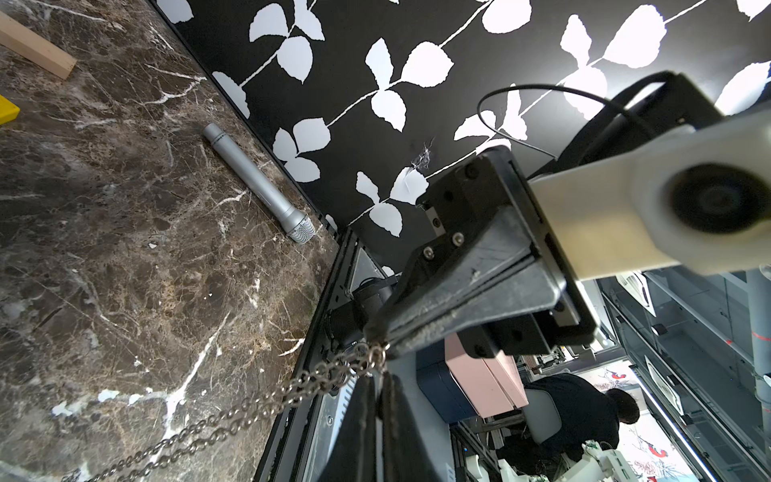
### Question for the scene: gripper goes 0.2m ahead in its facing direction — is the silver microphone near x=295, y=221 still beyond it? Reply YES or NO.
YES

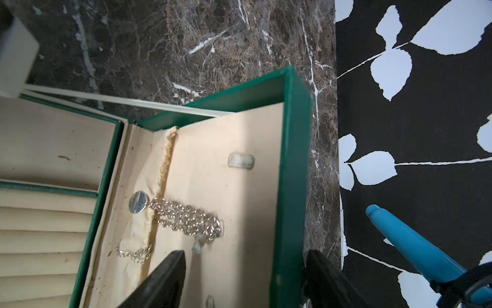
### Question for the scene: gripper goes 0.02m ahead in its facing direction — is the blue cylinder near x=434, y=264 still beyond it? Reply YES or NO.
YES

